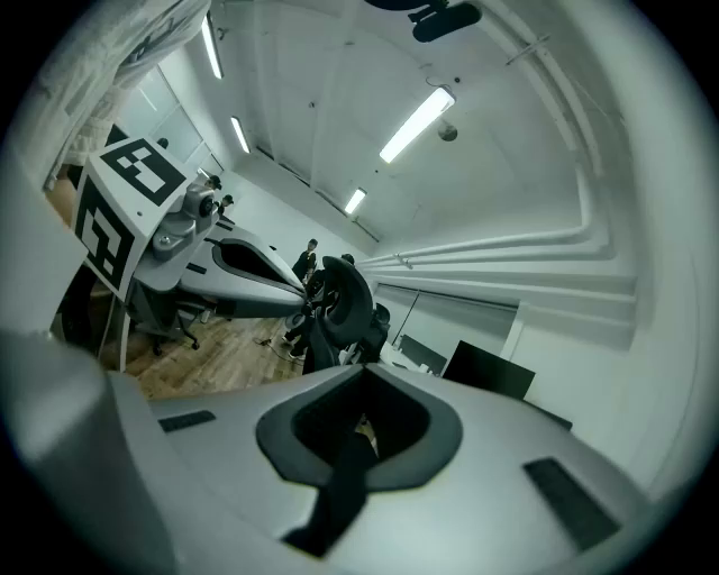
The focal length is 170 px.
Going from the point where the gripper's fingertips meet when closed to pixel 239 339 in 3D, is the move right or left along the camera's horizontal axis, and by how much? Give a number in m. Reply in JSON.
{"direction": "left", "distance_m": 1.313}

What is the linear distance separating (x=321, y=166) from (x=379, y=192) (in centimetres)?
155.5

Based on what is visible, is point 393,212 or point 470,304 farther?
point 393,212

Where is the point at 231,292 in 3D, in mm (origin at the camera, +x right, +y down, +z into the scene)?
(-94, 6, 106)

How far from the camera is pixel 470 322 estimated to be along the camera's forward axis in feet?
5.622

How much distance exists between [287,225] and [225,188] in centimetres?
212.5

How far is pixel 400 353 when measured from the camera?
200.6 cm

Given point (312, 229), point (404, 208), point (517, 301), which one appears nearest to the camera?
point (517, 301)

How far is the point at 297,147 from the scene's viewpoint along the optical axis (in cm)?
315.4

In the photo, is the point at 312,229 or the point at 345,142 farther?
the point at 312,229

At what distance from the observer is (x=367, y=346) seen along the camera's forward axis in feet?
5.479

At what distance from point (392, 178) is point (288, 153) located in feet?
9.648

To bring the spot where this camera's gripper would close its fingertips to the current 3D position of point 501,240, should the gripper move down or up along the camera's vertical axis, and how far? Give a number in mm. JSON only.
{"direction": "up", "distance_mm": 372}

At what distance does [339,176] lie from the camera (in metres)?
3.487

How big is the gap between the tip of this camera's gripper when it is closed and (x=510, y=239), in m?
1.420

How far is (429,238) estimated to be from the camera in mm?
2832

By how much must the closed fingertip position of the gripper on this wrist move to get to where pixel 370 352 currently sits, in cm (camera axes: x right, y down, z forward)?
(9.8, 61.3, 148.6)

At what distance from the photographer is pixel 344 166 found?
10.139ft

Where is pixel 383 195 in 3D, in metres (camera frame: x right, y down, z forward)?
(0.471, -1.825, 3.278)

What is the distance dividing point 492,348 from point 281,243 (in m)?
4.845

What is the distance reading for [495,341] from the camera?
1335 mm

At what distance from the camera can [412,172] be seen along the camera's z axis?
2330 mm

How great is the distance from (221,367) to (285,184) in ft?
15.364

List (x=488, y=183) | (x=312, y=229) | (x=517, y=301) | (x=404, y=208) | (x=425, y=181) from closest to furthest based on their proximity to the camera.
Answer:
1. (x=517, y=301)
2. (x=488, y=183)
3. (x=425, y=181)
4. (x=404, y=208)
5. (x=312, y=229)

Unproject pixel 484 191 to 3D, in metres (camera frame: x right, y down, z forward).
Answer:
(1.635, -1.223, 1.791)

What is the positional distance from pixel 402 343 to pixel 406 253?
1.239 meters
